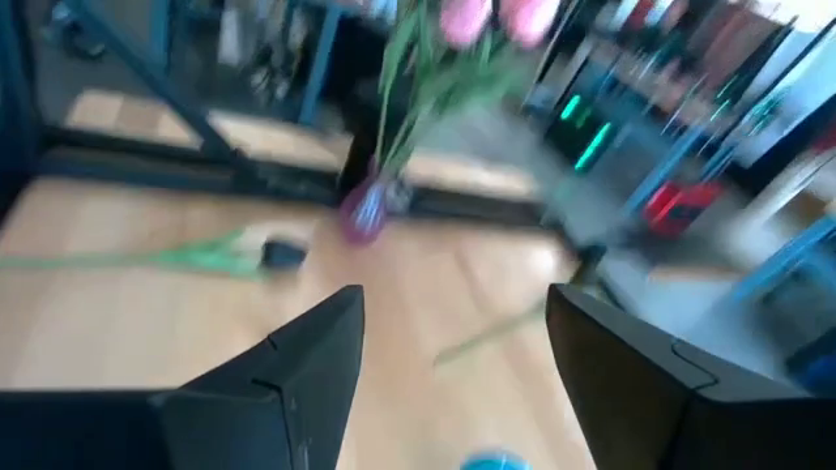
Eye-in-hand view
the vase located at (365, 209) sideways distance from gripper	Left 7 centimetres.
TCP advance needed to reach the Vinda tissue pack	Not found.
